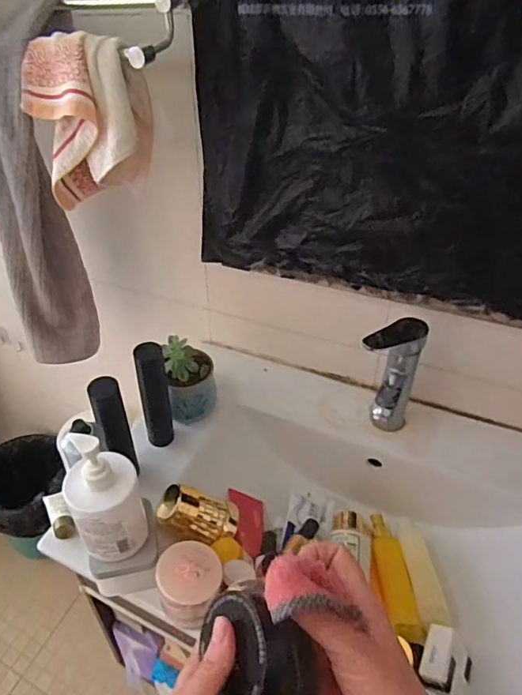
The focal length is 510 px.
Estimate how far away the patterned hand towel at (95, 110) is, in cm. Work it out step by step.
Edges: (72, 31), (71, 210)
Actual size ≈ 22.8 cm
Size in pixels = sqrt((72 - 71)^2 + (210 - 31)^2) = 179 px
Distance = focal length * actual size / size in pixels = 510 * 22.8 / 179 = 65.0 cm
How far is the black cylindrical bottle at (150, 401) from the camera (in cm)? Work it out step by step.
Edges: (145, 342), (163, 447)
Actual size ≈ 15.8 cm
Size in pixels = sqrt((163 - 145)^2 + (447 - 342)^2) = 107 px
Distance = focal length * actual size / size in pixels = 510 * 15.8 / 107 = 75.3 cm
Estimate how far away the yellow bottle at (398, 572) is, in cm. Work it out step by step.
Edges: (374, 513), (411, 643)
Actual size ≈ 18.9 cm
Size in pixels = sqrt((411 - 374)^2 + (643 - 513)^2) = 135 px
Distance = focal length * actual size / size in pixels = 510 * 18.9 / 135 = 71.4 cm
